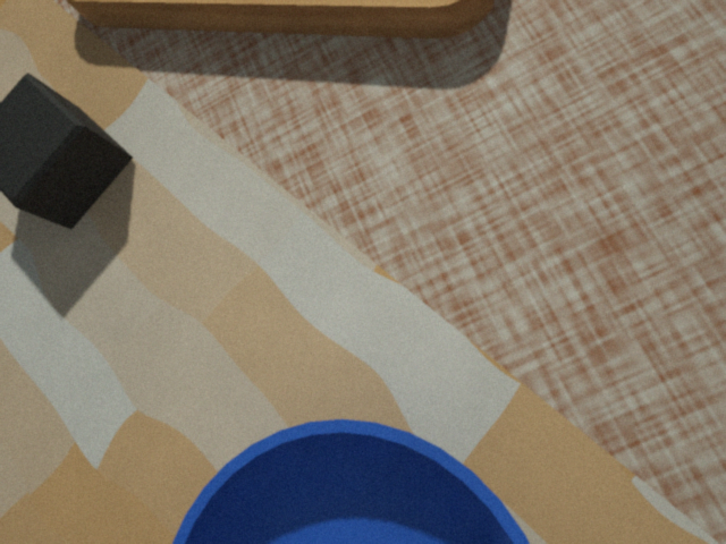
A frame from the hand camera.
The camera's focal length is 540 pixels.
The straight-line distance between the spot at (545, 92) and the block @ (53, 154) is six inches.
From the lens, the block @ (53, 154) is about six inches away.
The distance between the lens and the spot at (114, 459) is six inches.
